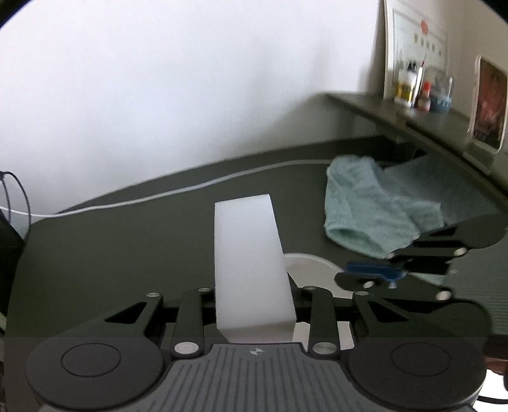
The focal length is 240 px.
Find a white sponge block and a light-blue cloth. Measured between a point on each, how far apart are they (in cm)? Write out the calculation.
White sponge block: pixel (254, 306), depth ≈ 9.0 cm
Light-blue cloth: pixel (373, 218), depth ≈ 33.1 cm
Gap in the image plane ≈ 18.1 cm
Depth gap = 33.1 − 9.0 = 24.1 cm
Distance = √(gap in the image plane² + depth gap²) = √(18.1² + 24.1²) = 30.1 cm
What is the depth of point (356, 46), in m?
0.400
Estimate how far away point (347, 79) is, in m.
0.451
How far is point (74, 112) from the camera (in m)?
0.273
